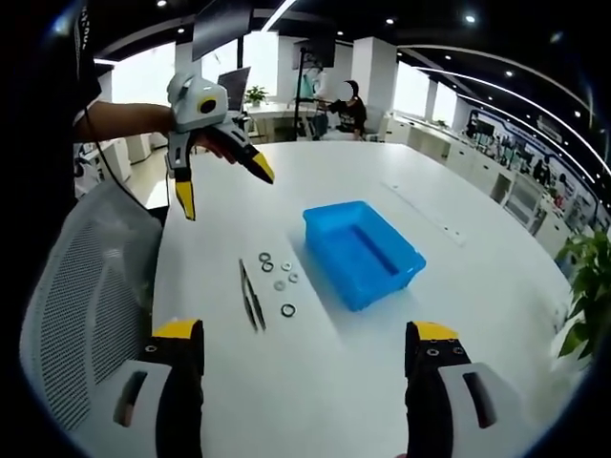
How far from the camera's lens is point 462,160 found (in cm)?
183.5

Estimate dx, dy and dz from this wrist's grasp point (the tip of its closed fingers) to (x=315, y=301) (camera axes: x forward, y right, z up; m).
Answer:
(0.125, 0.007, -0.026)

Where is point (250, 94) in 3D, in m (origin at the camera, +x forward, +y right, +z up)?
(2.489, -0.865, 2.135)

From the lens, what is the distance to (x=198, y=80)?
6.82 inches

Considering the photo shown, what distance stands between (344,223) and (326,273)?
0.370 feet

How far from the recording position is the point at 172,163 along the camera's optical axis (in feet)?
0.678

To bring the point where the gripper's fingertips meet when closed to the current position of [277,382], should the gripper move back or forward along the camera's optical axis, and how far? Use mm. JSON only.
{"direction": "forward", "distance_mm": 41}

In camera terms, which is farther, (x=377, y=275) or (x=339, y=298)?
(x=377, y=275)

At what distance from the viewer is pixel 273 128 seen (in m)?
2.576

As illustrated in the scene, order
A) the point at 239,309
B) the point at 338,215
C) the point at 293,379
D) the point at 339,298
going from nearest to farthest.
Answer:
1. the point at 293,379
2. the point at 239,309
3. the point at 339,298
4. the point at 338,215

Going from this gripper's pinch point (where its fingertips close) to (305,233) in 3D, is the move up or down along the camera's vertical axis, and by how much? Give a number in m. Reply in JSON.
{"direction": "up", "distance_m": 0.062}

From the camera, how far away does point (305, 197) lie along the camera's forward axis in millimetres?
453

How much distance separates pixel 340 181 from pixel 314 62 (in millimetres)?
1665

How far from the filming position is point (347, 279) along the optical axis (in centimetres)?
22.9

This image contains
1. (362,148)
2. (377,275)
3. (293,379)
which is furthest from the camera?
(362,148)

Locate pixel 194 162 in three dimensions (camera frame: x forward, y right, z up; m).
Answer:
(0.618, -0.407, 0.257)

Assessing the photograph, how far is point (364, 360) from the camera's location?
190 mm

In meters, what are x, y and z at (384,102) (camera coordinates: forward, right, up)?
(3.426, 1.652, 2.802)

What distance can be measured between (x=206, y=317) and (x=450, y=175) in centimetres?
103.1

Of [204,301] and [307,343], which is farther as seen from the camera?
[204,301]

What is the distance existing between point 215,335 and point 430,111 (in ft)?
19.781

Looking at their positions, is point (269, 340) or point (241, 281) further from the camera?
point (241, 281)

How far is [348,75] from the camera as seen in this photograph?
3277 millimetres

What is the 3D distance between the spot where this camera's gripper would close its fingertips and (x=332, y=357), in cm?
10.4

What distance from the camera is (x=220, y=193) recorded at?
447 mm

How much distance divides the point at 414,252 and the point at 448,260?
5.45 inches

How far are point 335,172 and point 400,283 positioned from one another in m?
0.422
